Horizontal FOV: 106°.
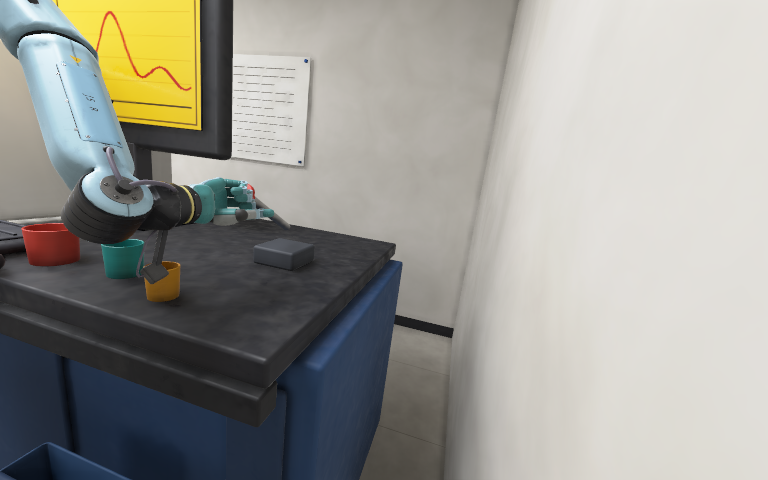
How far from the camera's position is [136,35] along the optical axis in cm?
89.1

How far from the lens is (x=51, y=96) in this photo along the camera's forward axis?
0.36m

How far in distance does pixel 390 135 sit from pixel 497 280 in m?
1.53

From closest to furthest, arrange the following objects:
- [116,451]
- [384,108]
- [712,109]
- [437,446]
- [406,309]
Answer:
[712,109] → [116,451] → [437,446] → [384,108] → [406,309]

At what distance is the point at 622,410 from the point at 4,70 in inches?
55.97

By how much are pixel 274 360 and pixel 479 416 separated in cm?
51.6

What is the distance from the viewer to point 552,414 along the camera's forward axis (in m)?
0.31

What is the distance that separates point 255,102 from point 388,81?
103.3cm

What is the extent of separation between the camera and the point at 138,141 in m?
0.98

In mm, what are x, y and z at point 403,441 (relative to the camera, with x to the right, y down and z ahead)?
(85, 883, 1275)

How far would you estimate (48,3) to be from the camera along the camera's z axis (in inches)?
15.91

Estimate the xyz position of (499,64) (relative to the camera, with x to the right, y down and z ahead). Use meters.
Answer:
(0.705, -1.071, 1.777)

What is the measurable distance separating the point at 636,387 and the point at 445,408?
1514 millimetres

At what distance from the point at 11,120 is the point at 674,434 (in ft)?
4.63

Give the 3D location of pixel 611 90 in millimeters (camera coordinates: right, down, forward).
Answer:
(241, -158, 308)

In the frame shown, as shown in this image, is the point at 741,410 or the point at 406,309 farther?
the point at 406,309

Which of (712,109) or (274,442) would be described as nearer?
(712,109)

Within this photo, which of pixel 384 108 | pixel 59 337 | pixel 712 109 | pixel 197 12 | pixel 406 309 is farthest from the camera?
pixel 406 309

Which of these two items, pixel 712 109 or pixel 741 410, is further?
pixel 712 109

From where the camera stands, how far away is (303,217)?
230.5 cm

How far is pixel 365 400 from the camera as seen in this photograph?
887 mm

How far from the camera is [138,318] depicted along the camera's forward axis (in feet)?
1.53

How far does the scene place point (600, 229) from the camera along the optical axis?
0.28 m
